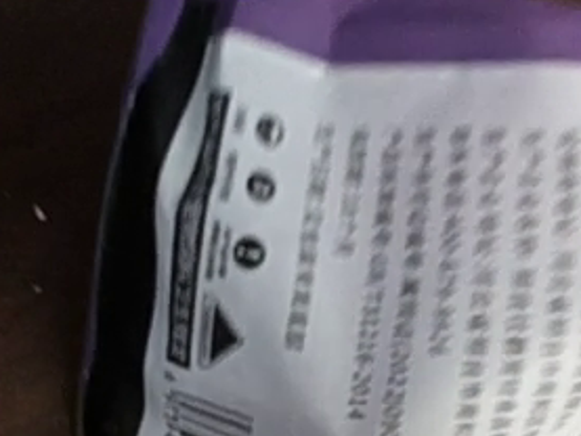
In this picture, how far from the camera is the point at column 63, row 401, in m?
Approximately 0.193 m.

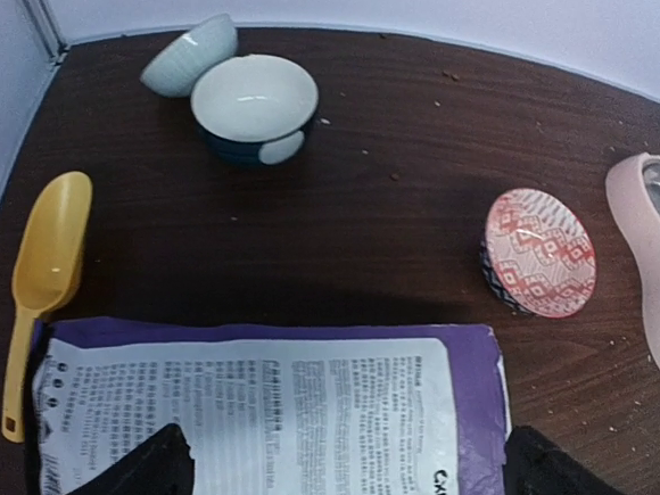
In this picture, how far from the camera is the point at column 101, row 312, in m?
Approximately 0.281 m.

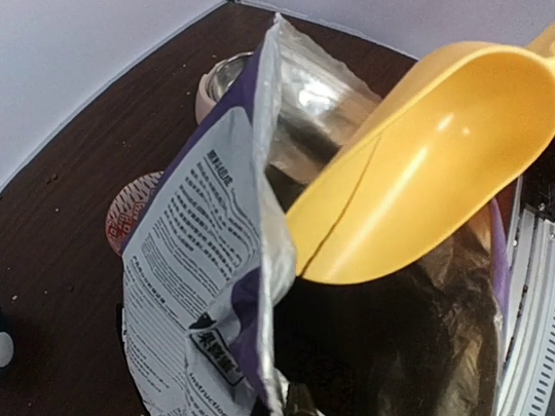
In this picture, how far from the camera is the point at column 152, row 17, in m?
Approximately 0.604 m.

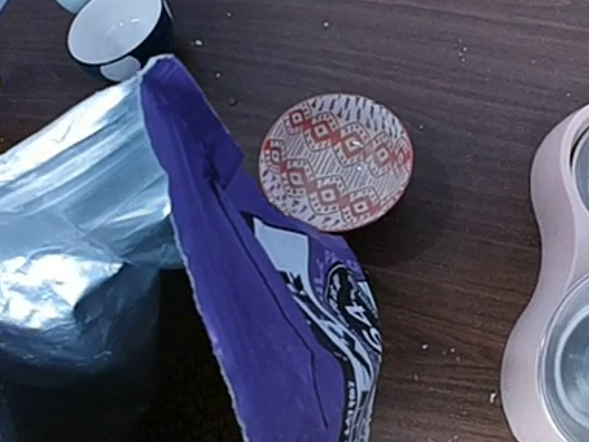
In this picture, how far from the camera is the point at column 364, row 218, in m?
Approximately 0.390 m.

